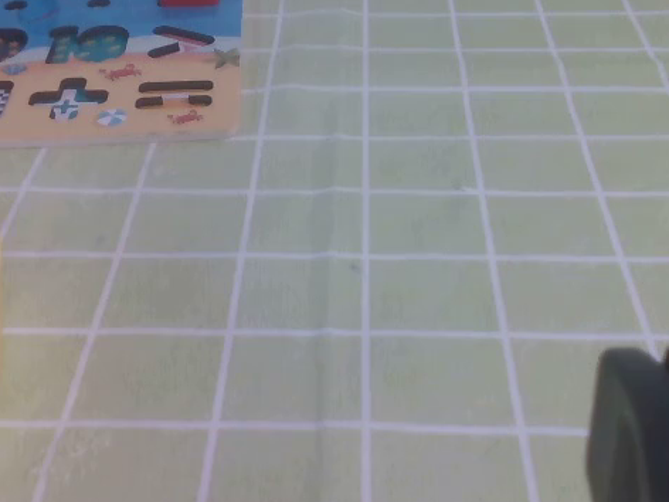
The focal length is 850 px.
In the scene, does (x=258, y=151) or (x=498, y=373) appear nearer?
(x=498, y=373)

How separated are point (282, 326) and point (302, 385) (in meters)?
0.027

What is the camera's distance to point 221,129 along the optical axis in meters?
0.385

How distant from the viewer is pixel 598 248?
32.5 centimetres

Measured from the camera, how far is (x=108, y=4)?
0.473 meters

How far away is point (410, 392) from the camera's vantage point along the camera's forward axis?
0.275 m

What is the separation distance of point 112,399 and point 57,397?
0.018m

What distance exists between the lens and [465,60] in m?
0.431

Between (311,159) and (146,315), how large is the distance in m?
0.108

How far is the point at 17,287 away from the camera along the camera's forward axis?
31.4 cm

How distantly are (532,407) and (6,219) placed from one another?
21.6 centimetres

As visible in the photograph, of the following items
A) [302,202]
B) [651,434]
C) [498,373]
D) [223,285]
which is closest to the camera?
[651,434]

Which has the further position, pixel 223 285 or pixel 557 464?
pixel 223 285

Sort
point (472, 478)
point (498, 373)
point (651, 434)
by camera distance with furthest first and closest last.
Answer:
point (498, 373), point (472, 478), point (651, 434)

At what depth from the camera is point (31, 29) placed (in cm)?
45.3

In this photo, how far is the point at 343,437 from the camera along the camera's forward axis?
0.861 feet

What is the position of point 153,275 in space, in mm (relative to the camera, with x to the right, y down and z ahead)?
(-67, 9, 318)

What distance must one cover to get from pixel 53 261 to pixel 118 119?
93 millimetres

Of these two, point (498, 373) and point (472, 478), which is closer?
point (472, 478)

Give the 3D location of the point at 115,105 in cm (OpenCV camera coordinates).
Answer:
(-10.2, -6.8, 39.9)

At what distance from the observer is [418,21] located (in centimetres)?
46.2

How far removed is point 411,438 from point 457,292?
0.066 m

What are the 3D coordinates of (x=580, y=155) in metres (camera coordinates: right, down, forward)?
(0.105, -0.041, 0.369)
